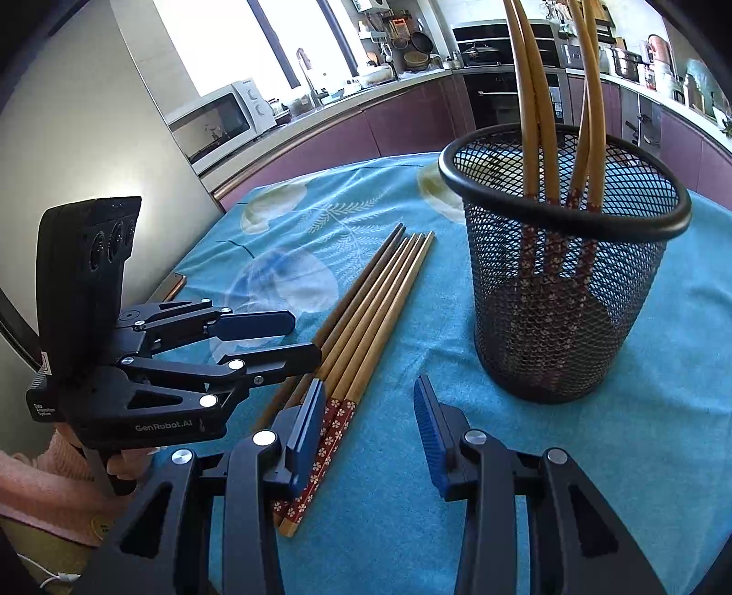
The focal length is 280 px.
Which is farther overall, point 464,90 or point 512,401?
point 464,90

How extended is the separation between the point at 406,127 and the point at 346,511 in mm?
1537

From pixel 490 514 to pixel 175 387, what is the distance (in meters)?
0.13

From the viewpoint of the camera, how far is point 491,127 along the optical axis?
92 millimetres

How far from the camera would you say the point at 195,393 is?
96mm

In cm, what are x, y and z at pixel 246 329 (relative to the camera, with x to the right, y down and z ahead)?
(-8.2, 0.8, 17.6)

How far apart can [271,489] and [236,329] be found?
133 mm

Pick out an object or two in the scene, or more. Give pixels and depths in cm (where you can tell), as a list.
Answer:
- black mesh cup [563,275]
- microwave [220,124]: 66.8 cm

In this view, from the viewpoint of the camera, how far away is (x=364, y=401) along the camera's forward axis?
0.14 meters

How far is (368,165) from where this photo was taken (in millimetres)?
325

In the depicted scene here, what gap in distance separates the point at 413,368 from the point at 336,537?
9.5 centimetres

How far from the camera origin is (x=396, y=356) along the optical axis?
15.5 centimetres

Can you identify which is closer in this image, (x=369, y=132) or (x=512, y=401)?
(x=512, y=401)

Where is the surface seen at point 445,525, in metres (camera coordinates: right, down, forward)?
(0.032, 0.086, 0.090)

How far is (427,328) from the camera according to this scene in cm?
16.0

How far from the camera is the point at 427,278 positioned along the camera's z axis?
0.19 meters

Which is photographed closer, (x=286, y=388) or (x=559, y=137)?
(x=559, y=137)

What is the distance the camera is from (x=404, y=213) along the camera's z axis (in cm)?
24.7
